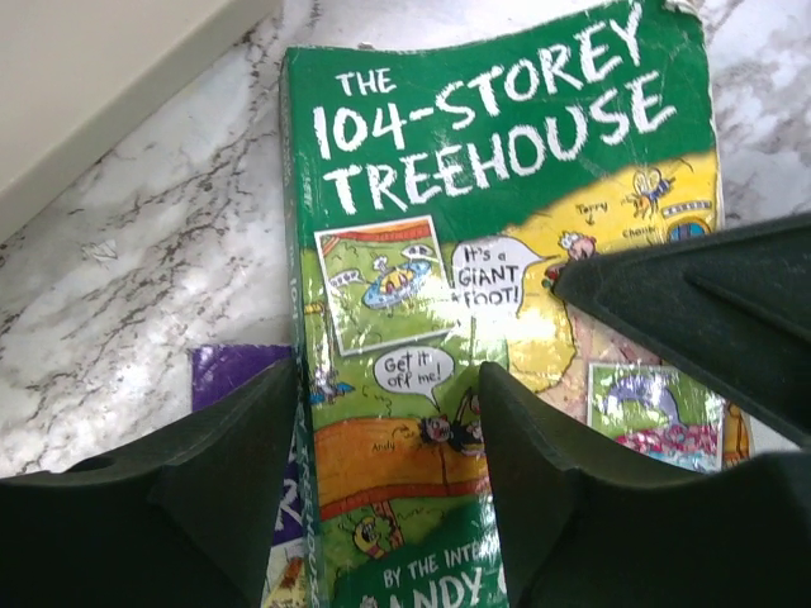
### If the purple book near <223, 367> and the green book near <454, 174> got mixed up and traded places, where would the green book near <454, 174> sit relative to the purple book near <223, 367> afterward, left or right?
Left

### To back off from the purple book near <223, 367>, should the gripper head right or left in the camera's view?
Right

